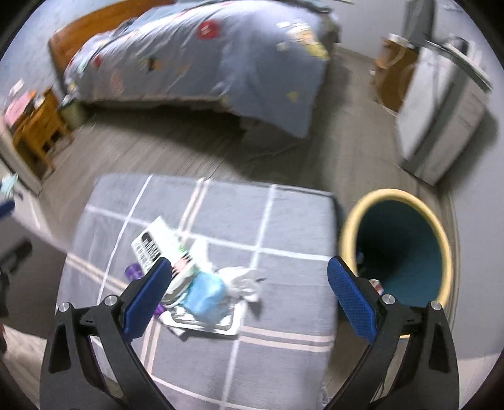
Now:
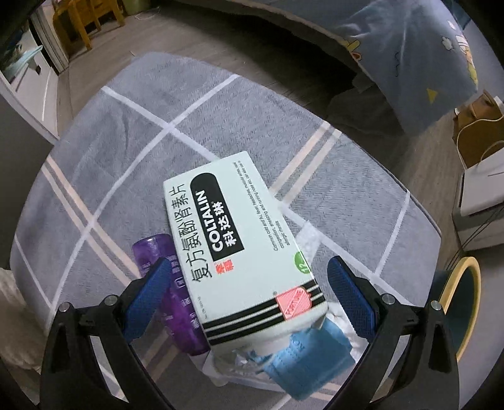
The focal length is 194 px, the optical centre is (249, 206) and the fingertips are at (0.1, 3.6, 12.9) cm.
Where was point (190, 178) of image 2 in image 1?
[140, 237]
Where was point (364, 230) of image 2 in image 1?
[238, 225]
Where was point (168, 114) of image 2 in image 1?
[126, 211]
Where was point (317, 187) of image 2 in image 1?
[201, 216]
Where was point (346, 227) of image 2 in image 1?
[225, 228]
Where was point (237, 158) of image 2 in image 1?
[156, 220]
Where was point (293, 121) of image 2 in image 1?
[182, 188]
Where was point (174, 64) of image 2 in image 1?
[119, 180]
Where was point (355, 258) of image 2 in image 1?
[236, 242]
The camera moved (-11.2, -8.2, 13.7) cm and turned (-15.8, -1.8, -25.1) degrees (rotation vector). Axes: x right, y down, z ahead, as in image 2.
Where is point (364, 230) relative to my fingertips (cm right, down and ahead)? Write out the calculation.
In image 1: (238, 225)
Lens distortion: too large to triangulate
Estimated depth ≈ 16.2 cm
Right of the camera ≈ 11.1 cm
Down from the camera ≈ 2.2 cm
From the fingertips = (right, down, depth) − fingertips = (11.1, 2.2, 16.2) − (0.1, 3.6, 12.9) = (11.0, -1.4, 3.3) cm
Between the fingers? no
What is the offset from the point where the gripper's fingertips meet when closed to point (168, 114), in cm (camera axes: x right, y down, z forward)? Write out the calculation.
In image 1: (126, 211)
Lens distortion: too large to triangulate
Estimated depth ≈ 17.0 cm
Right of the camera ≈ -8.2 cm
Down from the camera ≈ -9.5 cm
From the fingertips = (right, down, depth) − fingertips = (-8.2, -9.5, 17.0) − (0.1, 3.6, 12.9) = (-8.3, -13.1, 4.1) cm
Between the fingers? no
